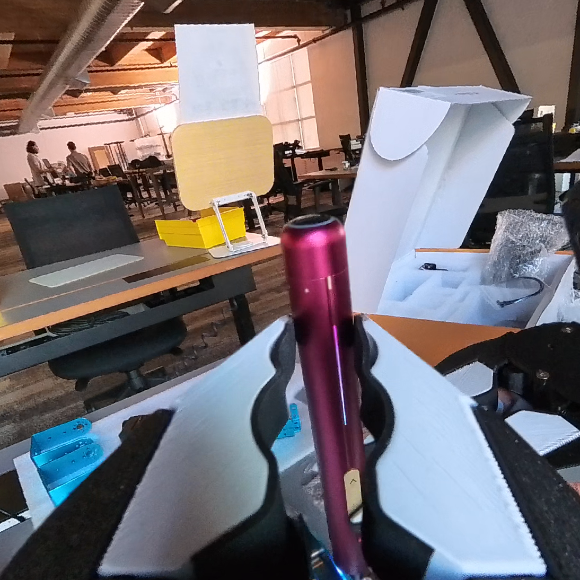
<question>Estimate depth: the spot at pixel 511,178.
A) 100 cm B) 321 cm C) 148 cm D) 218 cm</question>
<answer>D)</answer>
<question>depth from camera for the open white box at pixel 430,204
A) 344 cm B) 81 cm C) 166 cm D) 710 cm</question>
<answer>B)</answer>
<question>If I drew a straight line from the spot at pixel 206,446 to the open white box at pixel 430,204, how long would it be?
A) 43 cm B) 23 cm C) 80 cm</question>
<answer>C)</answer>
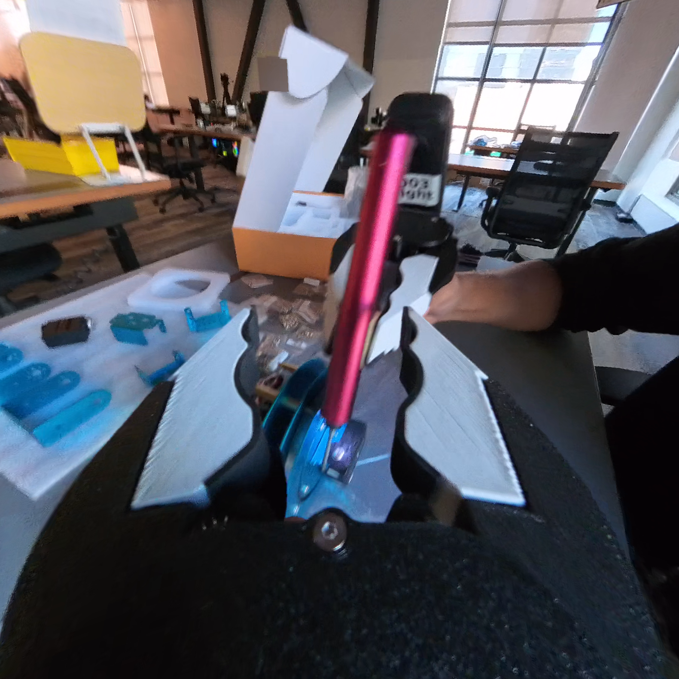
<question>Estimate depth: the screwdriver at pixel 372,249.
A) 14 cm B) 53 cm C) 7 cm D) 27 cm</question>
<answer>A)</answer>
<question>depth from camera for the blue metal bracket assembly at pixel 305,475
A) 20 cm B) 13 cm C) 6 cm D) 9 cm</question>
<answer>A)</answer>
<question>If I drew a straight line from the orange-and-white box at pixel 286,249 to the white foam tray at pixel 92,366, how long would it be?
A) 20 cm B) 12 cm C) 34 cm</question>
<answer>C)</answer>
